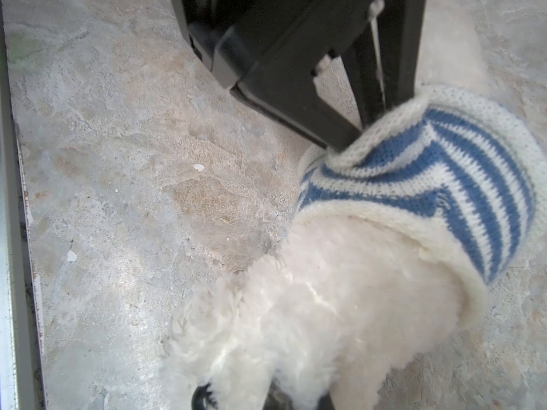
distance from the sweater at <429, 178> to the spot at <338, 41> is roughly 5 cm
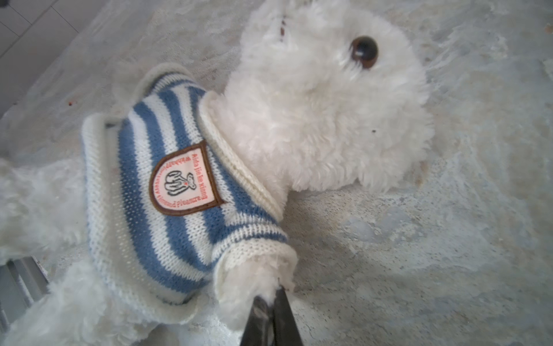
distance from the sleeve cuff at <254, 248> to the spot at <429, 282> is roughly 12 cm
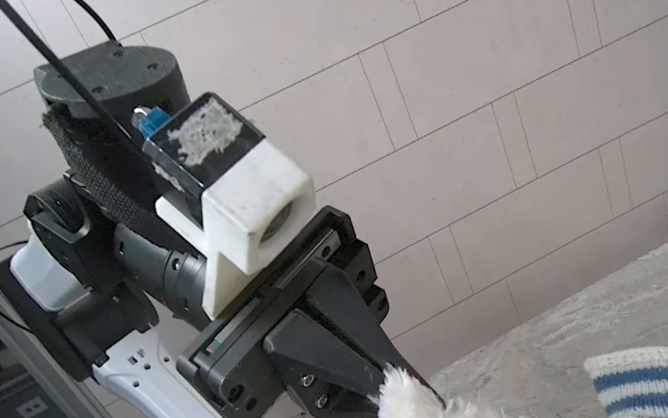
distance from the spot at <273, 187> to the spot at <420, 124> is roughly 63 cm
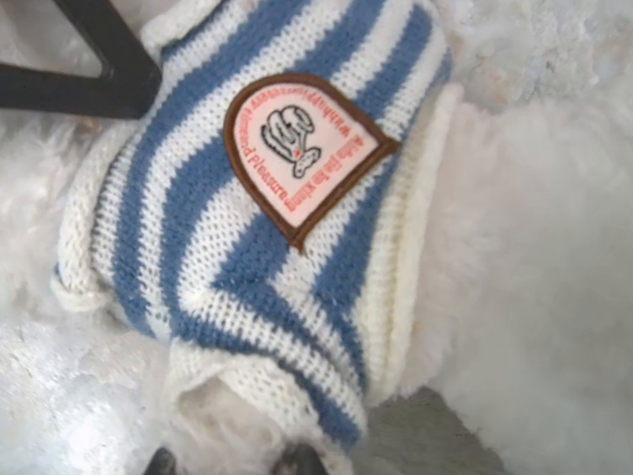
distance from the spot at <377, 86> to the striped shirt at <233, 228> is roughly 6 cm
